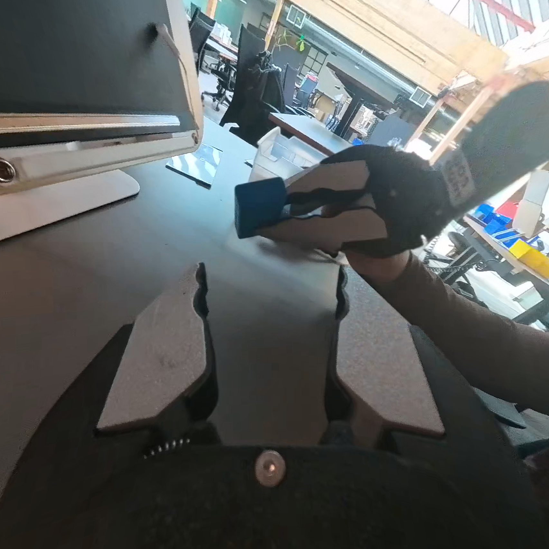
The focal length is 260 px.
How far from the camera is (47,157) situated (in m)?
0.140

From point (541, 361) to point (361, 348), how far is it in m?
0.378

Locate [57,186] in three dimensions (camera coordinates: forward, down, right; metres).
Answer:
(0.264, -0.088, -0.218)

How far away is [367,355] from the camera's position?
7.8cm

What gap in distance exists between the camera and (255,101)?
6.028ft

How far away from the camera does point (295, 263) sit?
377 millimetres

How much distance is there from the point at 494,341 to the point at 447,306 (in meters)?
0.075

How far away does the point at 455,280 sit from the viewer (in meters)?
2.820

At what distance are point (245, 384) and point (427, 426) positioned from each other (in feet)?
0.528

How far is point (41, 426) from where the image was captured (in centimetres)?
5.8

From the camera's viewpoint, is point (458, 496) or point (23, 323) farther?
point (23, 323)

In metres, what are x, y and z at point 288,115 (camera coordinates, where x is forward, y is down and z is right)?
(1.827, -1.074, 0.092)

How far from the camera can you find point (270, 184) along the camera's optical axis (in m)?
0.156

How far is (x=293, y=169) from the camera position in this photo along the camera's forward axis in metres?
0.358

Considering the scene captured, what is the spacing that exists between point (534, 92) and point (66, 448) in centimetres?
24.4

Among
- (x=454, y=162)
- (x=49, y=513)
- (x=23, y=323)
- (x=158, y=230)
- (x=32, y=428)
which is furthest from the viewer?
(x=158, y=230)

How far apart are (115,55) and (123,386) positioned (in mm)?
249

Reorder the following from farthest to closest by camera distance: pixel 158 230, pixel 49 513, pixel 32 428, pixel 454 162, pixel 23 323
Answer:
pixel 158 230
pixel 454 162
pixel 23 323
pixel 32 428
pixel 49 513

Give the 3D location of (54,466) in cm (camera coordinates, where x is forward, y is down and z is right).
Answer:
(5.1, 4.0, -4.5)

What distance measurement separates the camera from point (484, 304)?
3.069 m

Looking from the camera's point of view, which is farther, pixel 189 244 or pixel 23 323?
pixel 189 244
